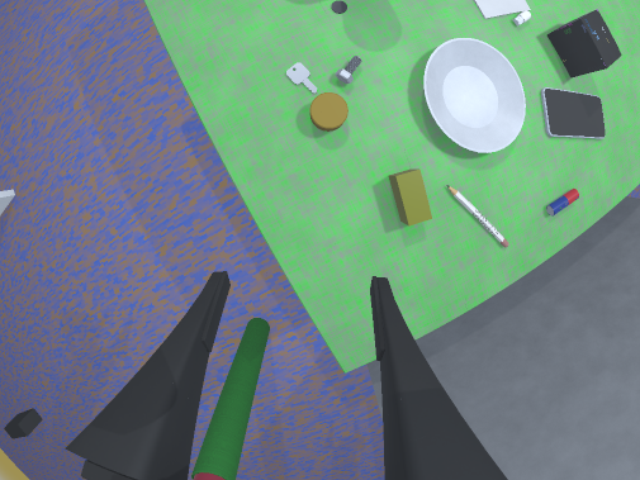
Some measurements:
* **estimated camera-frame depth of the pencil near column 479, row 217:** 37.0 centimetres
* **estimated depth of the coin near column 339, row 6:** 31.2 centimetres
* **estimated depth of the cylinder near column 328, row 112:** 32.1 centimetres
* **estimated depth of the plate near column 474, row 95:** 33.9 centimetres
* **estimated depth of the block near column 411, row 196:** 33.6 centimetres
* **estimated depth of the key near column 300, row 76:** 33.2 centimetres
